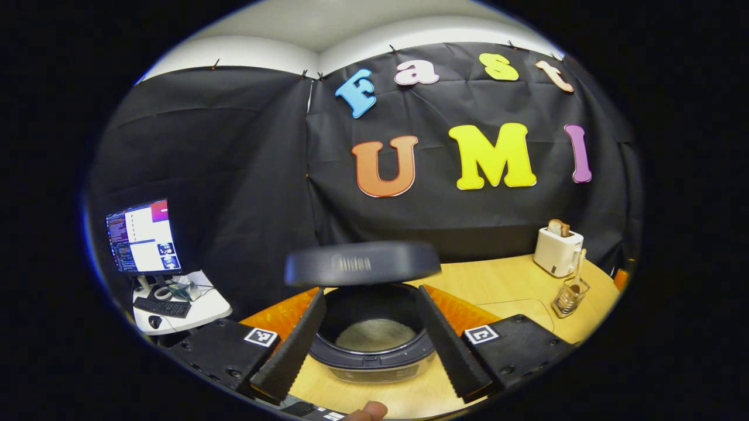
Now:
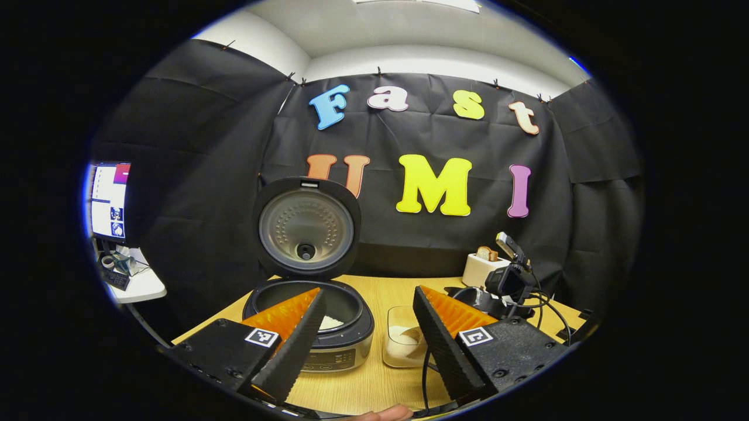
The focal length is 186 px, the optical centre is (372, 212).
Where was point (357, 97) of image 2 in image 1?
[382, 78]
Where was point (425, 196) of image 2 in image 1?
[486, 169]
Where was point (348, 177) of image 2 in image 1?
[399, 161]
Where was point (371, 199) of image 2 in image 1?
[428, 181]
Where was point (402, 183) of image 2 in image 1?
[459, 158]
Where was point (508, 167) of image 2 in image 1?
[562, 127]
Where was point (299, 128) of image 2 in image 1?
[334, 122]
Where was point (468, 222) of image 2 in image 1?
[535, 192]
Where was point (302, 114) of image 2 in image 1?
[332, 106]
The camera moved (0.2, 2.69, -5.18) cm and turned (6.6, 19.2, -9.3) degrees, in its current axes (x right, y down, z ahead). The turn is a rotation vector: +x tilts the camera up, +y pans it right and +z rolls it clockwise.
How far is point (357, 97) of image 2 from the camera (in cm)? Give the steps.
In image 1: (382, 78)
Lens distortion: too large to triangulate
Depth by eye ≈ 89.6 cm
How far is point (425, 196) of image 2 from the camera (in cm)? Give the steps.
In image 1: (486, 169)
Lens distortion: too large to triangulate
Depth by eye ≈ 80.9 cm
